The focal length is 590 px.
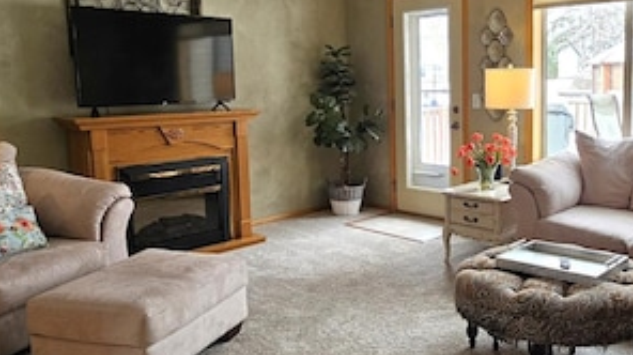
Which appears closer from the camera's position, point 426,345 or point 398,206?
point 426,345

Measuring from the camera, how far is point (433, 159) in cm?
547

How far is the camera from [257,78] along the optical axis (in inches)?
214

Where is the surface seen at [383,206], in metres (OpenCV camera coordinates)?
(0.71, 0.28, 5.88)

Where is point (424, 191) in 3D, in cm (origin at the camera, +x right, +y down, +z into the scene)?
(104, 13, 547)

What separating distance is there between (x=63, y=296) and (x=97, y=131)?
179cm

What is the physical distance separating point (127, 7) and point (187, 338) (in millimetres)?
2846

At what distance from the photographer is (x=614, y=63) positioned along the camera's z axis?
405 centimetres

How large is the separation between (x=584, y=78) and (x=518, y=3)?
802 mm

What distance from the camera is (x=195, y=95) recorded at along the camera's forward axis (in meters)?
4.80

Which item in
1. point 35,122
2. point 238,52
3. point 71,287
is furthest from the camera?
point 238,52

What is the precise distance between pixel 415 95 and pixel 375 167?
2.94ft

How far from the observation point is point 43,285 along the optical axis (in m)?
3.09

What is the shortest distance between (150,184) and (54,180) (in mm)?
957

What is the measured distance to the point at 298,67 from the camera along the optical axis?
5664 mm

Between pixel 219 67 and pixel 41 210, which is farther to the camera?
pixel 219 67

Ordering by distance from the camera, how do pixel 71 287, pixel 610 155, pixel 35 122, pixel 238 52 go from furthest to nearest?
pixel 238 52 → pixel 35 122 → pixel 610 155 → pixel 71 287

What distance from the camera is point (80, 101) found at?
4.31 meters

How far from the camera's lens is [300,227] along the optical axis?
5.36 metres

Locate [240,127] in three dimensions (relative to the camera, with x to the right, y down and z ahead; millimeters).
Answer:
(-569, -422, 4981)

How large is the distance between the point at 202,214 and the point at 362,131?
1.72 m

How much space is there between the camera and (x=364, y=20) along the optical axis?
5.74 meters

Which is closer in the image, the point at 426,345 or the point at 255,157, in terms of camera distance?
the point at 426,345
